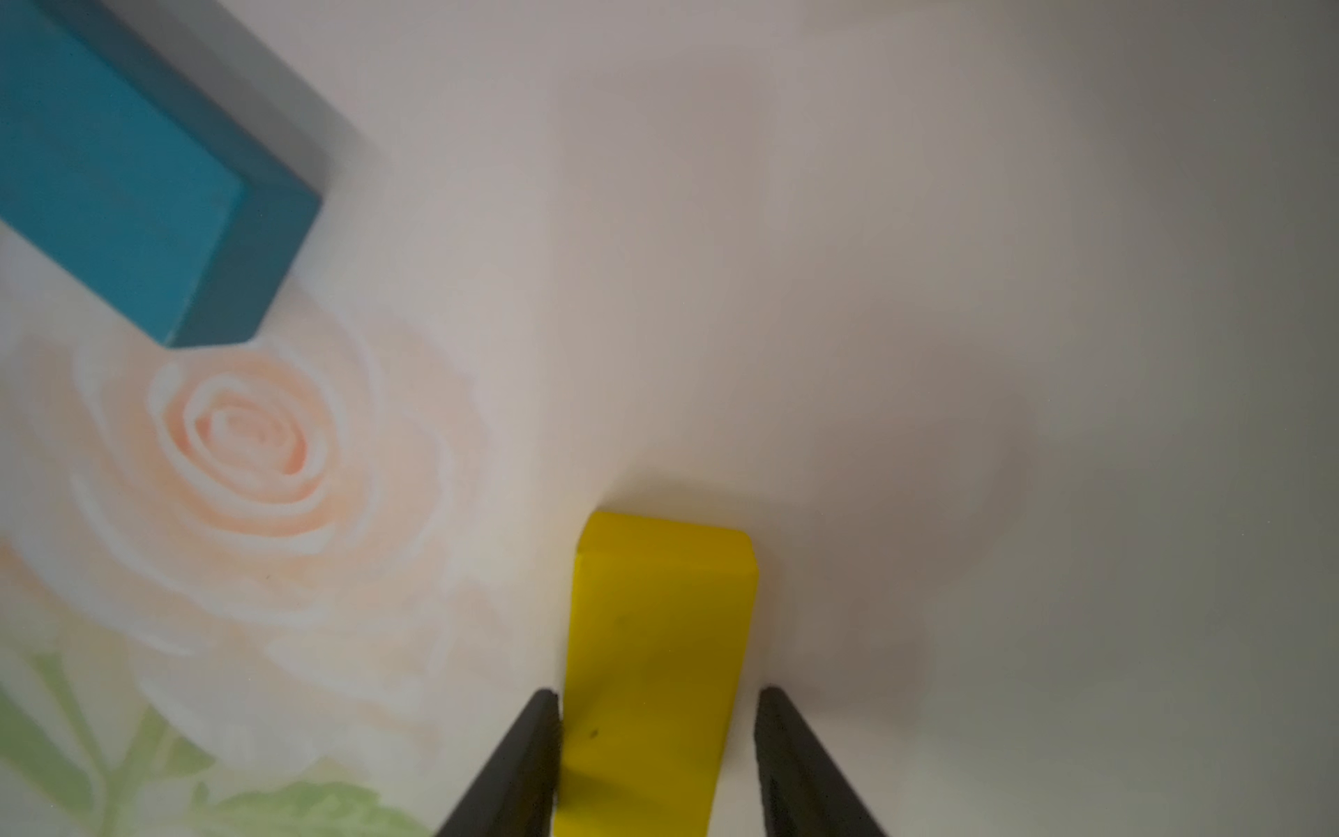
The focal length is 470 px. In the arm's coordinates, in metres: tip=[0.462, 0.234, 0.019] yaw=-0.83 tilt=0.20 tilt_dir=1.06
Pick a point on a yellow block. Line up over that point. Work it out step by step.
Yellow block: pixel (667, 579)
Spot straight below the gripper: (662, 696)
Error right in the image ≈ 0.002 m
Error up in the image ≈ 0.032 m
Image right, in the arm's axes = (cos(yaw), sin(yaw)) = (cos(-0.83), sin(-0.83)) = (0.675, -0.738)
Image up, in the arm's axes = (-sin(yaw), cos(yaw)) = (0.738, 0.675)
Move = error right × image right + error up × image up = 0.002 × (0.675, -0.738) + 0.032 × (0.738, 0.675) = (0.025, 0.020) m
Target = tip + move = (0.462, 0.234) + (0.025, 0.020) = (0.487, 0.254) m
Distance to move = √(0.025² + 0.020²) = 0.032 m
Lined up before the move (within 0.02 m)? 0.032 ≥ 0.02, so no
